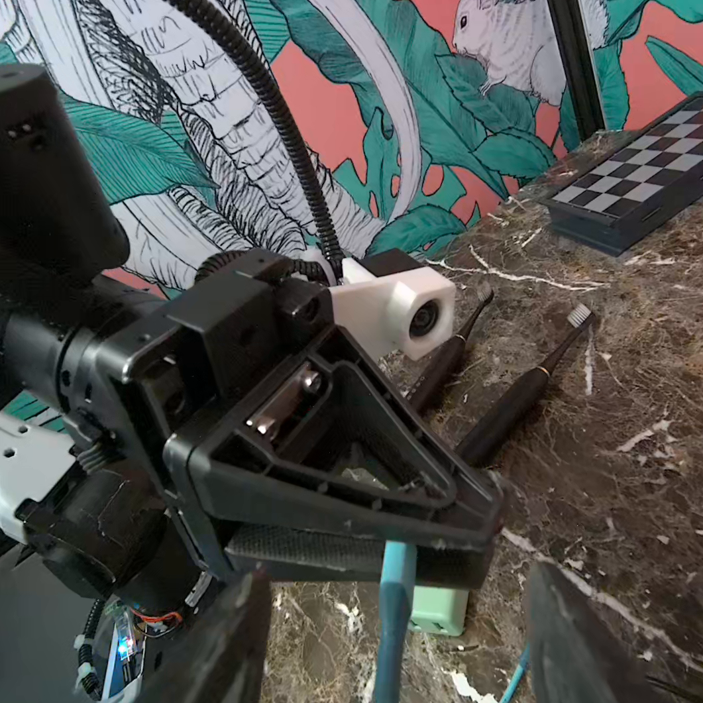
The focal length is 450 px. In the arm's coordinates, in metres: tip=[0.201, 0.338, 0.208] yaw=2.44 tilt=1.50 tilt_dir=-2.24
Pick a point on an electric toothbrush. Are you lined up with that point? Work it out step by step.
Electric toothbrush: pixel (512, 400)
Going straight down, the gripper lands: below the picture
Error right in the picture ≈ 0.025 m
Error up in the picture ≈ 0.225 m
Picture right, in the arm's axes = (cos(yaw), sin(yaw)) = (cos(2.44), sin(2.44)) = (-0.764, 0.645)
Picture up, in the arm's axes = (-sin(yaw), cos(yaw)) = (-0.645, -0.764)
Move = error right * picture right + error up * picture up = 0.025 * (-0.764, 0.645) + 0.225 * (-0.645, -0.764) = (-0.164, -0.156) m
New position = tip + move = (0.201, 0.338) + (-0.164, -0.156) = (0.037, 0.182) m
Length of the move = sqrt((-0.164)^2 + (-0.156)^2) = 0.226 m
Lined up (within 0.02 m)? 0.226 >= 0.02, so no
